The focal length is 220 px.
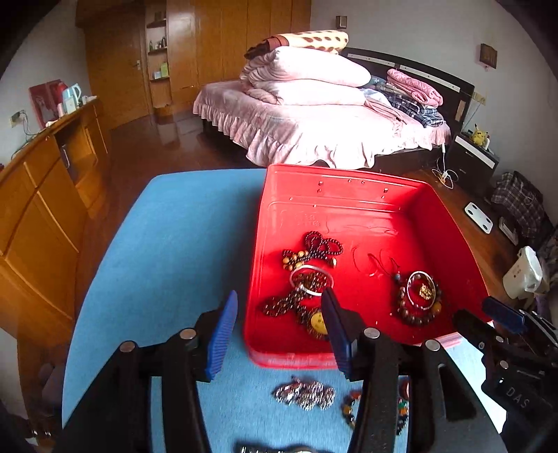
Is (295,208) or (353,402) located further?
(295,208)

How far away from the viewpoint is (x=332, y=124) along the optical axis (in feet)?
2.707

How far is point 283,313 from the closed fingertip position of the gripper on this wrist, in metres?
0.076

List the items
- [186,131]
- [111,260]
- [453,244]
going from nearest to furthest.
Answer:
1. [453,244]
2. [111,260]
3. [186,131]

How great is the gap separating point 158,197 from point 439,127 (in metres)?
2.081

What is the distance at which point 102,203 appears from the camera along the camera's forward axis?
109.2 cm

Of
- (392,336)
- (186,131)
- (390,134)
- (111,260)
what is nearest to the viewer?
(392,336)

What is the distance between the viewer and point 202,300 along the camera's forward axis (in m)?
0.210

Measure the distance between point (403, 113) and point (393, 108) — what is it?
12.4 cm

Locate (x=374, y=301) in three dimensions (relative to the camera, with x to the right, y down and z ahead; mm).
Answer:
(106, 71, 214)

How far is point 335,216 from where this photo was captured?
11.88 inches

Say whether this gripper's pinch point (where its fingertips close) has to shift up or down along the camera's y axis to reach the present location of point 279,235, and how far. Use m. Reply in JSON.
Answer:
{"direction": "up", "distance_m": 0.037}

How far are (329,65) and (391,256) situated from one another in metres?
1.057

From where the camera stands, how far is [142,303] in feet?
0.653

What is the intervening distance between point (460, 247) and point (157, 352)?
0.304m

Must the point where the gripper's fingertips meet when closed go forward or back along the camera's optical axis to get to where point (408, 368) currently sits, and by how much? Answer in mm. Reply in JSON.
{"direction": "back", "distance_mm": 71}

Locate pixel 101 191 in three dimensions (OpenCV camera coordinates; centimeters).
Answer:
(-123.6, -32.3, 108.5)

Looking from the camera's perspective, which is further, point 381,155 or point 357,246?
point 381,155

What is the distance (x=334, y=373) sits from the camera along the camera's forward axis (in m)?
0.164

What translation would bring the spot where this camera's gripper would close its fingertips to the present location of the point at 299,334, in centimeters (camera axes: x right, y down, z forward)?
(2.0, 5.7, 5.6)

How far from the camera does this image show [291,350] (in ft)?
0.578

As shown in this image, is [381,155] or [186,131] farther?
[186,131]

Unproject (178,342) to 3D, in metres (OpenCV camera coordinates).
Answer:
(-0.038, 0.040, 0.068)

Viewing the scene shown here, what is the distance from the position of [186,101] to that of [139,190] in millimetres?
2042

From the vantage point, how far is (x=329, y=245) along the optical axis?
0.857ft

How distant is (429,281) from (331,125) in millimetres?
813

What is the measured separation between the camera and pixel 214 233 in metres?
0.272
